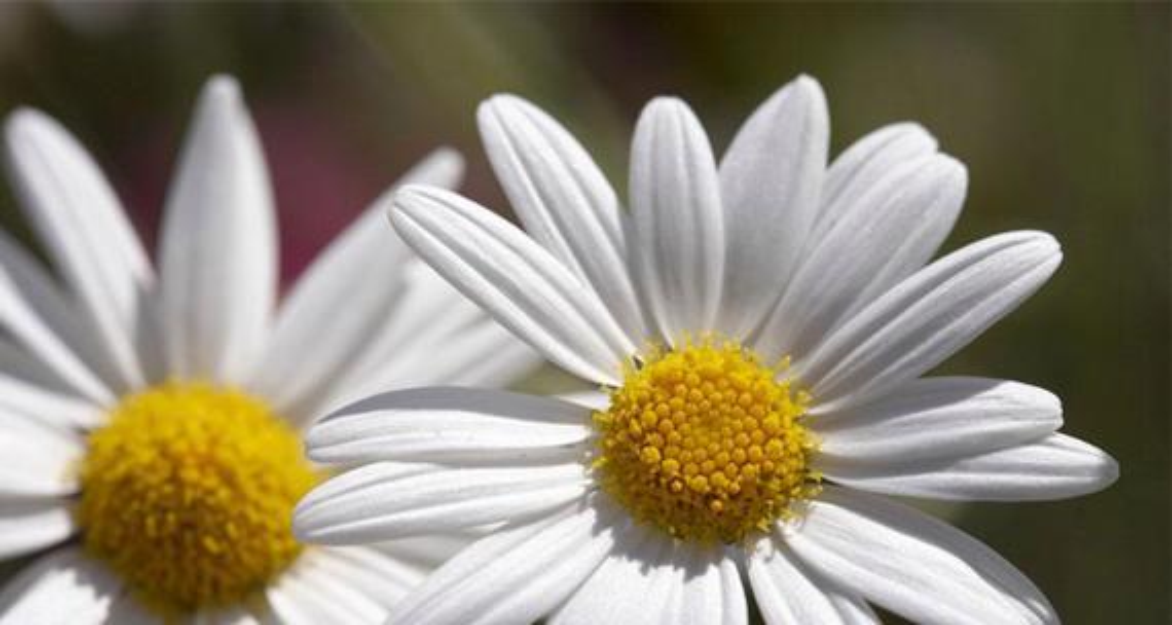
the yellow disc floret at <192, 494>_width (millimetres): 12
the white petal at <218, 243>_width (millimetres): 6
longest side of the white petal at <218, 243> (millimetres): 17
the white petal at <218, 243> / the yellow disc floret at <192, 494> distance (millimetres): 17
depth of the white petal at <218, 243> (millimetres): 145
